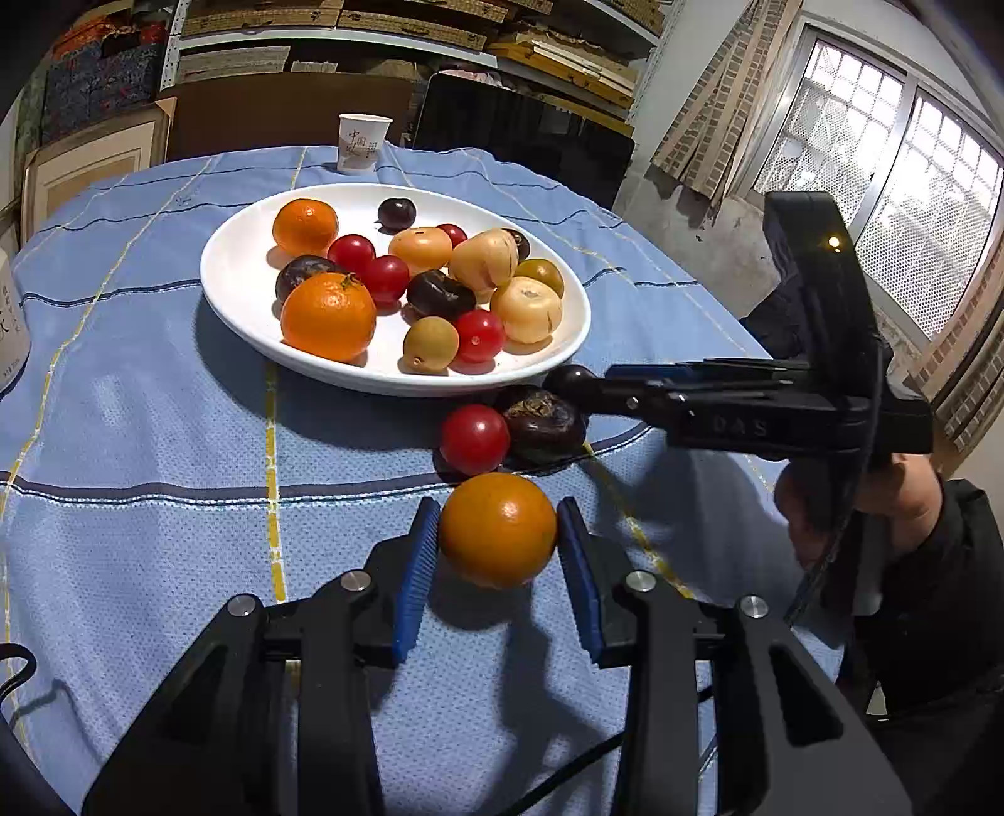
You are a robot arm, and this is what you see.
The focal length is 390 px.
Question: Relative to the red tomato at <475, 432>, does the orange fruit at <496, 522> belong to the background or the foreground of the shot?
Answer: the foreground

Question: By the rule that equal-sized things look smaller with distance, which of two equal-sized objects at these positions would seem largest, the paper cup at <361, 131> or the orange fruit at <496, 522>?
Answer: the orange fruit

